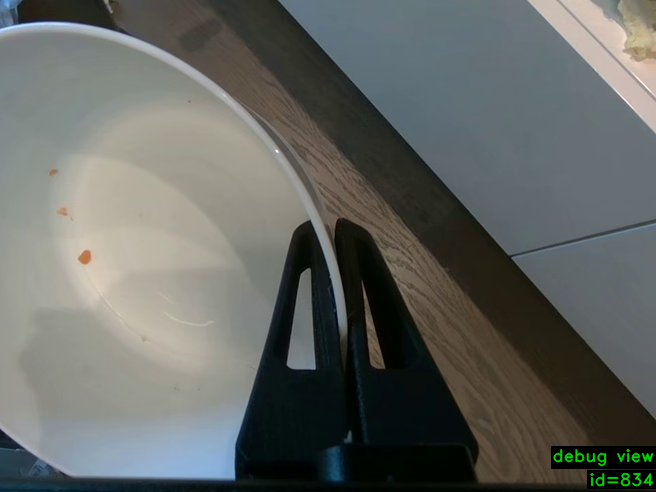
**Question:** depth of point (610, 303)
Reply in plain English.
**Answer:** The picture puts point (610, 303) at a depth of 522 mm.

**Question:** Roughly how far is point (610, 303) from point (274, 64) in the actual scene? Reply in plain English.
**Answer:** The segment joining point (610, 303) and point (274, 64) has a length of 615 mm.

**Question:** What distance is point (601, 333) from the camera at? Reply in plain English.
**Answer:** Point (601, 333) sits 582 mm from the camera.

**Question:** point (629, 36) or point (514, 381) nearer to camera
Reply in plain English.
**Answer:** Checking point (629, 36) against point (514, 381), the one with less depth is point (629, 36).

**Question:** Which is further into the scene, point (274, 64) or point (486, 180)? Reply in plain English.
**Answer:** Between point (274, 64) and point (486, 180), the object deeper in the scene is point (274, 64).

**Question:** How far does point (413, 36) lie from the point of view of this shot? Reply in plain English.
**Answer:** Relative to the camera, point (413, 36) sits at a depth of 473 mm.

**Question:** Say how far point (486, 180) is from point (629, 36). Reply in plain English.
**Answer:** The Euclidean distance from point (486, 180) to point (629, 36) measures 224 mm.

